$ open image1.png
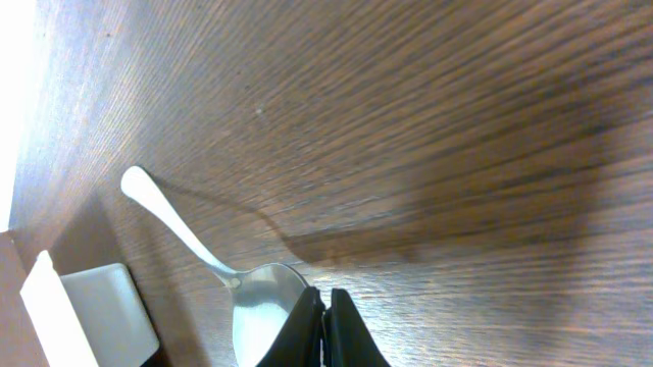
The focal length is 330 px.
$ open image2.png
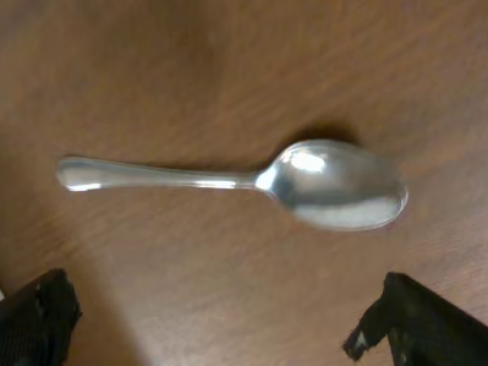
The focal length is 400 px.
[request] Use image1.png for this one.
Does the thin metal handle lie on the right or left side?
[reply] left
